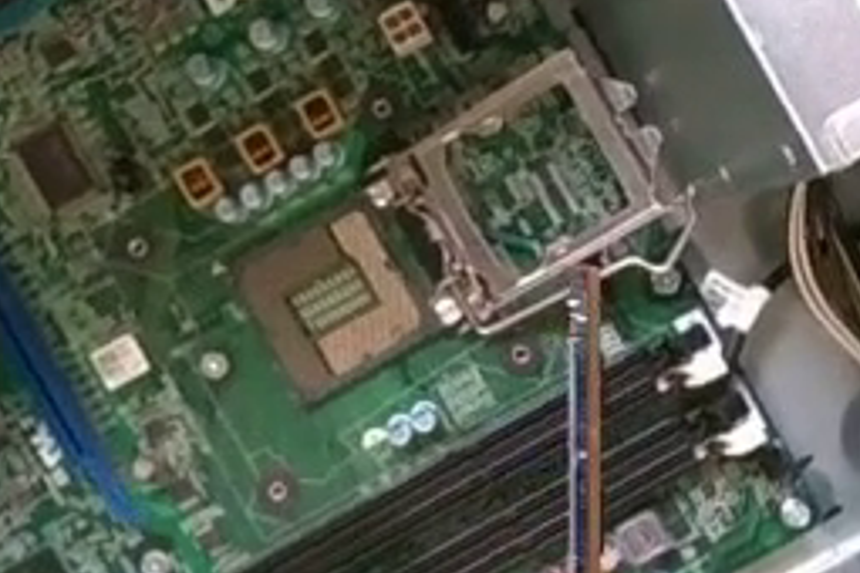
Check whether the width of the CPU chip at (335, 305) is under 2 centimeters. nope
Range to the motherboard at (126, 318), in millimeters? about 354 millimeters
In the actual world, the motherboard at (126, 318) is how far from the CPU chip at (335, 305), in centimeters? about 5.6 centimeters
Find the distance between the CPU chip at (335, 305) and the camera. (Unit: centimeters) about 35.2 centimeters
